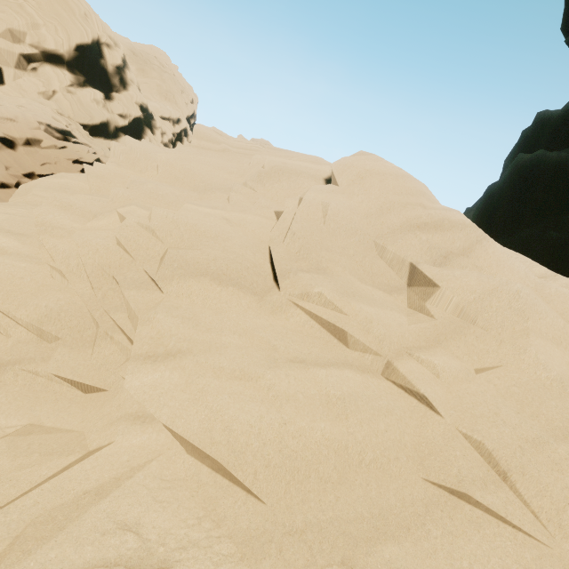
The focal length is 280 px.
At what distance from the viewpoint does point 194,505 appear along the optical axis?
2055 millimetres

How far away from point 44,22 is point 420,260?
31.5 m

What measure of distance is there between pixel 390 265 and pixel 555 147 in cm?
1409

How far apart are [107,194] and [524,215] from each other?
44.8 ft

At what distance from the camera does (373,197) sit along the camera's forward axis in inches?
175

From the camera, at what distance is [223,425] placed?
2082 millimetres

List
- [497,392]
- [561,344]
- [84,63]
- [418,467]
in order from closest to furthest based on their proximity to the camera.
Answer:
[418,467] < [497,392] < [561,344] < [84,63]

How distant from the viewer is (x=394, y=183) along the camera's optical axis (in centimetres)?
461

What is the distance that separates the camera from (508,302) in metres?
3.18

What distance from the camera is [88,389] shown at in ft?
10.2

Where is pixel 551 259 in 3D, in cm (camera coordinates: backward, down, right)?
(-942, -84, 885)

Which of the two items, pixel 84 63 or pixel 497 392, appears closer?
pixel 497 392

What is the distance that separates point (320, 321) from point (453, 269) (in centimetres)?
196

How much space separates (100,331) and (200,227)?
1649 millimetres

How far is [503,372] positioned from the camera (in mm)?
2848

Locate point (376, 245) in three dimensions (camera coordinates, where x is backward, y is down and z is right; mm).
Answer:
(-4133, -562, 1337)

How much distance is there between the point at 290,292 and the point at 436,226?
2.53 m

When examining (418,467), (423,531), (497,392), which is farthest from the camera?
(497,392)

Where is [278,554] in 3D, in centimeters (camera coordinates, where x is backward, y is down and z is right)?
(-187, 177, -4)

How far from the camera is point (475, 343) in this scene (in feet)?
10.3

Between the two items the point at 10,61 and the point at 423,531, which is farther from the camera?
the point at 10,61

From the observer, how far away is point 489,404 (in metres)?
2.57

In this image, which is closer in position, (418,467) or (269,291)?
(418,467)
